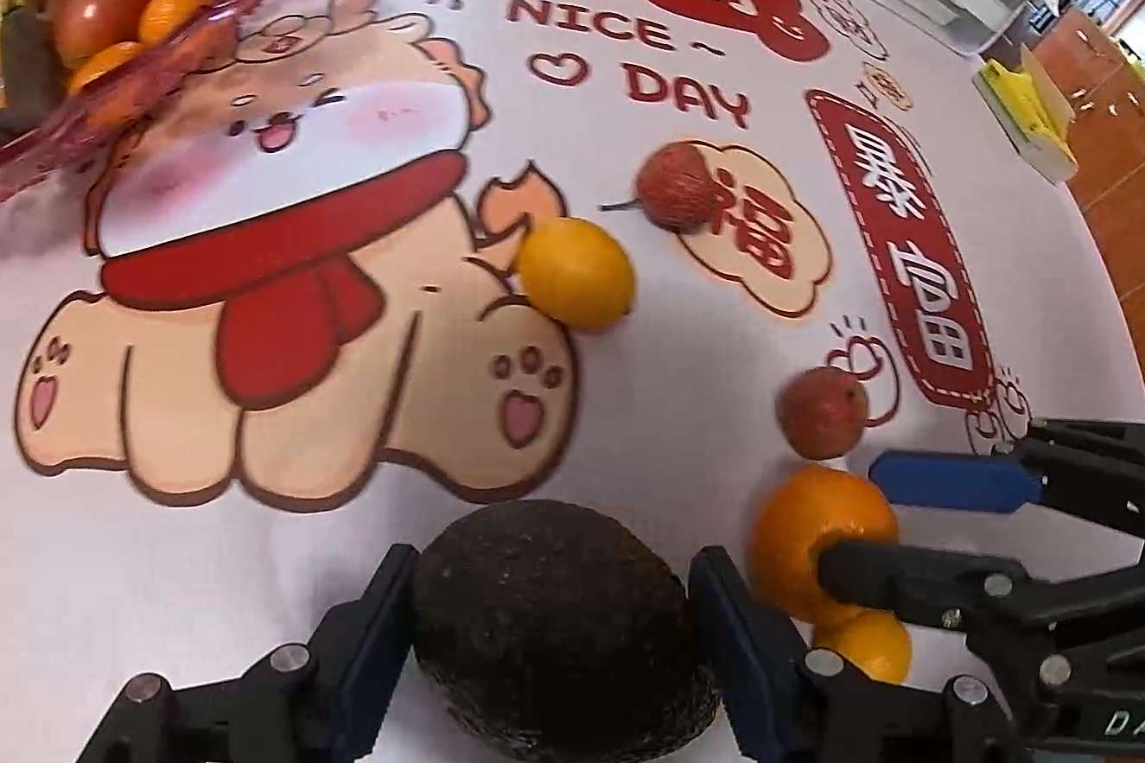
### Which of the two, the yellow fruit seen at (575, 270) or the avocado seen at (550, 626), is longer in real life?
The avocado

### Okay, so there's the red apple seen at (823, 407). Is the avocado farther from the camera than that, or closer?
Closer

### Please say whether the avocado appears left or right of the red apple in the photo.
Left

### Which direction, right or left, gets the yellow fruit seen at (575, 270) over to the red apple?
Right

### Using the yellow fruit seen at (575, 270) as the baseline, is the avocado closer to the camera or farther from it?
Closer

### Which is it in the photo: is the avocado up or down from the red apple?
Down

